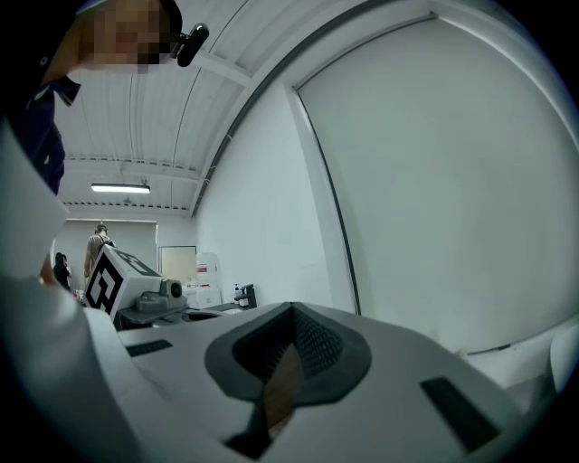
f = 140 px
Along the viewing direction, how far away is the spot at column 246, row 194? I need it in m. 1.072 m
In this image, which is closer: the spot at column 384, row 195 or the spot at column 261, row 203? The spot at column 384, row 195
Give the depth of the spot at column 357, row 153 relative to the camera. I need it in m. 0.640 m
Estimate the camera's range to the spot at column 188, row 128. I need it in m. 1.363 m
